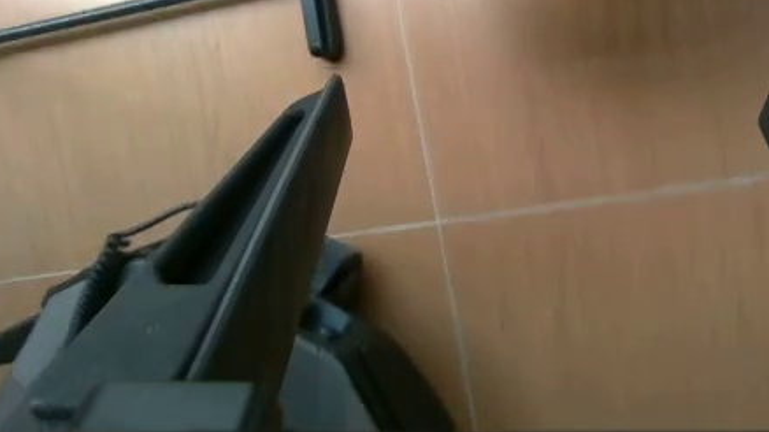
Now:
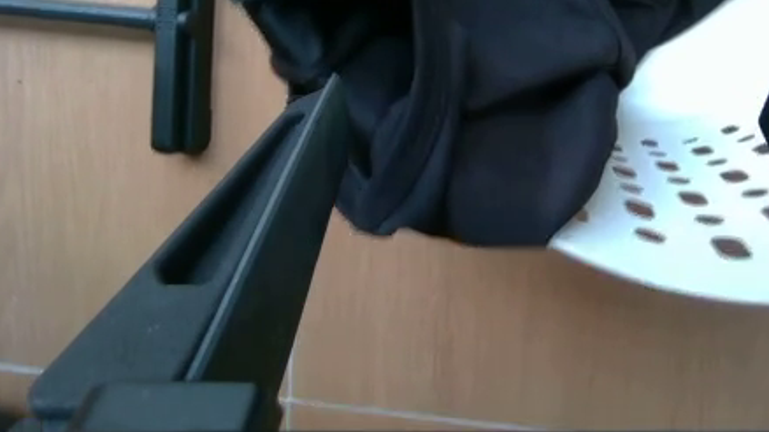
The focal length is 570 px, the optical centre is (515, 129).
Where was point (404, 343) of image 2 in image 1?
[509, 153]
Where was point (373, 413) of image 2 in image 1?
[500, 213]
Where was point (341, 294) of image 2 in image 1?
[456, 128]
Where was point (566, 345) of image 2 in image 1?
[627, 122]
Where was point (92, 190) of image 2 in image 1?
[275, 103]
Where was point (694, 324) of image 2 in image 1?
[720, 79]
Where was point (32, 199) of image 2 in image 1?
[239, 121]
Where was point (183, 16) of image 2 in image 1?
out of view
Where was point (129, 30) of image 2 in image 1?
out of view
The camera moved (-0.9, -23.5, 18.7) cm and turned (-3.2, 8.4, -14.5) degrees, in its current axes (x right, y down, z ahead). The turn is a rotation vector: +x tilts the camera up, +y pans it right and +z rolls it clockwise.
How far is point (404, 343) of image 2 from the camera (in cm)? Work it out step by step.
Same point in image 1: (509, 153)
Lens distortion: small
Without the rotation = (509, 153) rotated by (3.2, -8.4, 14.5) degrees = (424, 109)
Disparity in y = 109 - 343 = -234 px
Pixels from centre = 109 - 129 = -20 px
Depth = (focal length * move down - pixels from centre * move ahead) / disparity = (570 * (-23.5) - (-20) * 18.7) / (-234) = (-13395 - (-374)) / (-234) = -13021 / (-234) = 55.6 cm
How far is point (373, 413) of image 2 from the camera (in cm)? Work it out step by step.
Same point in image 1: (500, 213)
Lens distortion: small
Without the rotation = (500, 213) rotated by (3.2, -8.4, 14.5) degrees = (400, 165)
Disparity in y = 165 - 413 = -248 px
Pixels from centre = 165 - 129 = 36 px
Depth = (focal length * move down - pixels from centre * move ahead) / disparity = (570 * (-23.5) - 36 * 18.7) / (-248) = (-13395 - 673.2) / (-248) = -14068.2 / (-248) = 56.7 cm
